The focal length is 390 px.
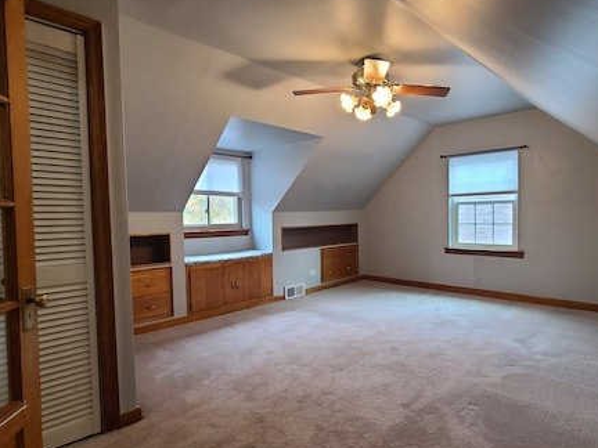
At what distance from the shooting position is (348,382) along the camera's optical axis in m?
2.75

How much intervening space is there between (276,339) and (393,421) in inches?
68.5

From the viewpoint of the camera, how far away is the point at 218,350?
11.7 ft

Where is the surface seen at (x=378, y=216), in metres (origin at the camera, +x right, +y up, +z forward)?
(1.34, 0.13, 6.35)

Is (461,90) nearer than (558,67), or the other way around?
(558,67)

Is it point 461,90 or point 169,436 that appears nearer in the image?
point 169,436

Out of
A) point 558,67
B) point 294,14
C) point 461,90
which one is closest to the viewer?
point 558,67

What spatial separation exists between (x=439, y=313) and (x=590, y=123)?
2.78 metres

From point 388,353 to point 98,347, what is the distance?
2.10 m

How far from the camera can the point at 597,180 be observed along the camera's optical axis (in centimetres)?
400

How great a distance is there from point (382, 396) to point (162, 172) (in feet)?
9.18

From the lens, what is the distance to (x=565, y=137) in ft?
13.8

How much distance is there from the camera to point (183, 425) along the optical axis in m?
2.36

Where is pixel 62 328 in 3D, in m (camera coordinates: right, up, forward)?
(-1.20, -0.54, 2.21)

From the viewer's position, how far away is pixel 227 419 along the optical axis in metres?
2.37

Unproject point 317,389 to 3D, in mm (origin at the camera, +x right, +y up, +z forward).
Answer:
(142, -1133, 2676)

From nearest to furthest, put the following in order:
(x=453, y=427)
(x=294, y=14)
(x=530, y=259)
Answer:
1. (x=453, y=427)
2. (x=294, y=14)
3. (x=530, y=259)

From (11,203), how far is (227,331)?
3.00 metres

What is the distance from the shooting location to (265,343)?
3.67 meters

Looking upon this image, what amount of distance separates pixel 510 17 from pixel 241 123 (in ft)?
11.0

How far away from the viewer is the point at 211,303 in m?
4.72

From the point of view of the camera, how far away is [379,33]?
2.65 m

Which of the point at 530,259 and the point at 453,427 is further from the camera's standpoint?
the point at 530,259
